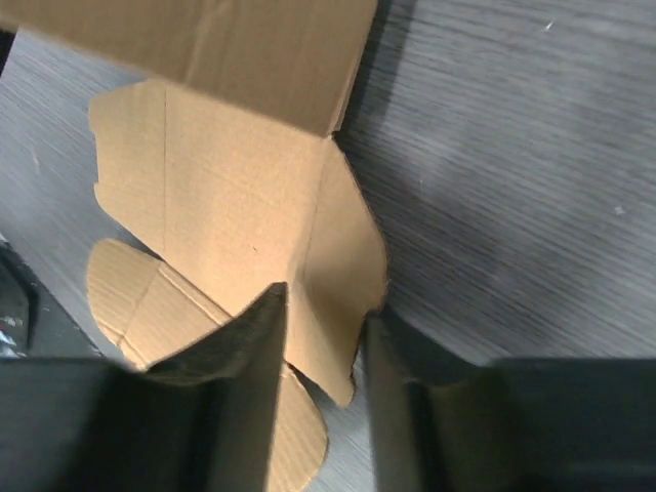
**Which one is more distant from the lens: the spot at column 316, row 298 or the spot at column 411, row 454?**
spot at column 316, row 298

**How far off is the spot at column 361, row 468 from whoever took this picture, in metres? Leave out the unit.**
0.173

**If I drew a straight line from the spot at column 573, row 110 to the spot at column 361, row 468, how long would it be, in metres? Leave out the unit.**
0.158

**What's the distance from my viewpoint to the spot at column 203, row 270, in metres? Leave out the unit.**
0.198

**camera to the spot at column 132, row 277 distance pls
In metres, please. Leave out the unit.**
0.226

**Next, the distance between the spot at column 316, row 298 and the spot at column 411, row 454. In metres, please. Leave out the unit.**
0.101

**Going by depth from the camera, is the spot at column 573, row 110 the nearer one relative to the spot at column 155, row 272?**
yes

